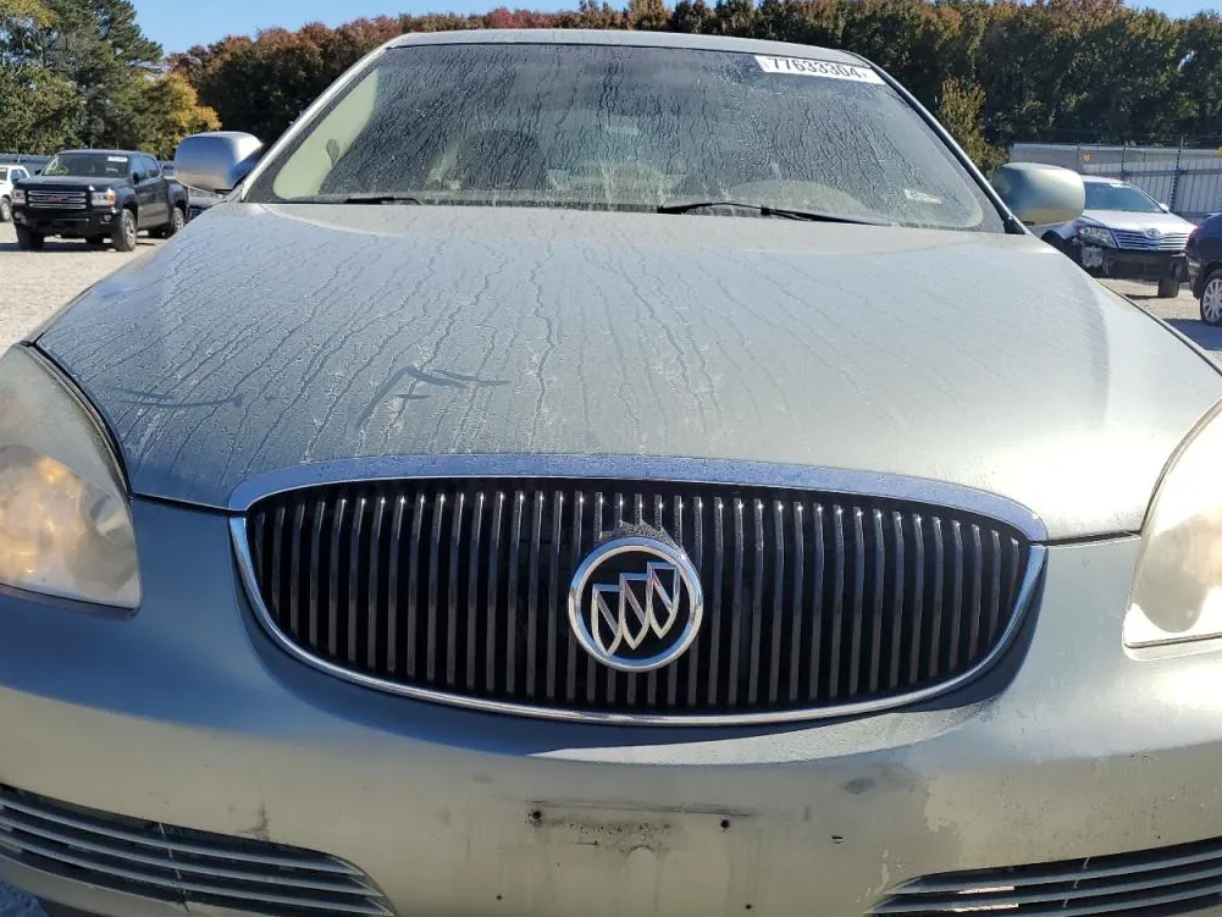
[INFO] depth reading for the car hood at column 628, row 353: 2.35 meters
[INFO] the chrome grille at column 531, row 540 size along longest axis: 0.97 meters
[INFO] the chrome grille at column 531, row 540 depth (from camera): 2.04 meters
